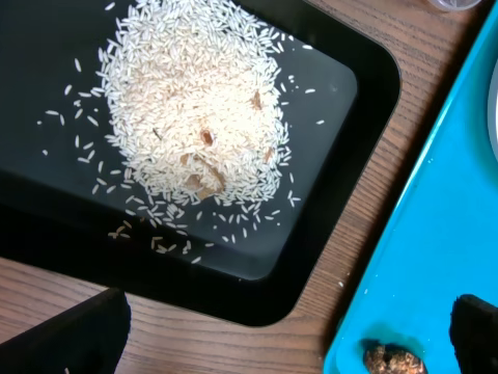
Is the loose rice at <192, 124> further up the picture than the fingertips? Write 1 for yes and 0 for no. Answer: 1
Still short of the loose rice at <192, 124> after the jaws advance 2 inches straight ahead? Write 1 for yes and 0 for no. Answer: 1
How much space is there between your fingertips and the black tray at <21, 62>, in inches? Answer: 8.0 inches
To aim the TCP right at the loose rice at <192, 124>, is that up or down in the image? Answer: up
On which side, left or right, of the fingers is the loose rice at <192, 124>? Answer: left
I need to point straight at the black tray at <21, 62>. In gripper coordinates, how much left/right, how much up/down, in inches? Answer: left: 5.9 inches and up: 2.1 inches
